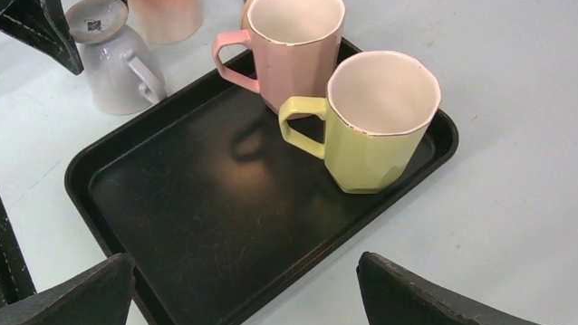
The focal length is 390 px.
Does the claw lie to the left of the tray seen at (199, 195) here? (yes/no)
No
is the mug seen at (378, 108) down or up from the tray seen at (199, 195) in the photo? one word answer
up
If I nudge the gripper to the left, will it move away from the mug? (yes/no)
Yes
